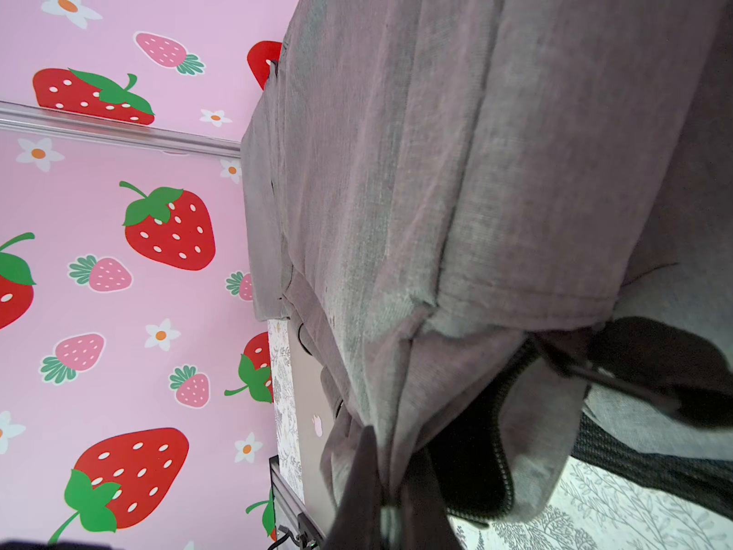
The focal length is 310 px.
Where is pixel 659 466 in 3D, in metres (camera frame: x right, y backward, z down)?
(0.135, -0.132, 0.082)

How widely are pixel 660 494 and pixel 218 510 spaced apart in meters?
0.847

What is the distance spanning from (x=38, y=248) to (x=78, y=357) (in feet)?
0.666

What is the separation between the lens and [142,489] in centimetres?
66.2

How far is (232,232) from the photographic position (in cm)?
79.9

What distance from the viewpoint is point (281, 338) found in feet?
2.149

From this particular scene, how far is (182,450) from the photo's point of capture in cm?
70.1

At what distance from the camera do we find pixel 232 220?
31.64 inches

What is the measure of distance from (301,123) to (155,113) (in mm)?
529

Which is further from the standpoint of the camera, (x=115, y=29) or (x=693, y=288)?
(x=115, y=29)

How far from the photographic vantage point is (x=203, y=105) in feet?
2.153

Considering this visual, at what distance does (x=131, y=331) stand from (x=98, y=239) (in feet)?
0.612

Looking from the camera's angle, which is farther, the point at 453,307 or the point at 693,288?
the point at 693,288

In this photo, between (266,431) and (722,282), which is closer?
(722,282)

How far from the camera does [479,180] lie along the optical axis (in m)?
0.065

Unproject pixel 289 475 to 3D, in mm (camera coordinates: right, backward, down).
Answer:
(-157, -658, 387)

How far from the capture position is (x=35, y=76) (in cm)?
54.9
